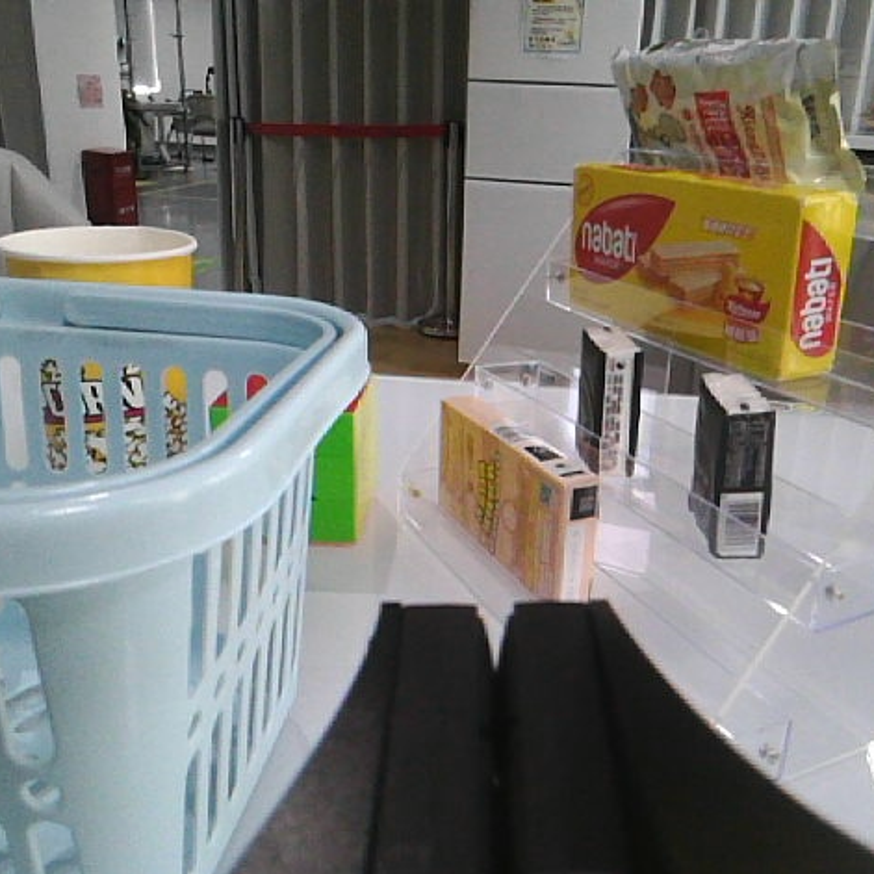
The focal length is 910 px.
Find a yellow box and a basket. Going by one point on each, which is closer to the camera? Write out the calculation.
Yellow box: pixel (720, 268), depth ≈ 47.7 cm
Basket: pixel (99, 548), depth ≈ 20.5 cm
Comparison: 20.5 < 47.7
Closer: basket
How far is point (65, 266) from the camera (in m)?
0.531
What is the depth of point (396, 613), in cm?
10.8
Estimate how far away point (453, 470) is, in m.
0.594
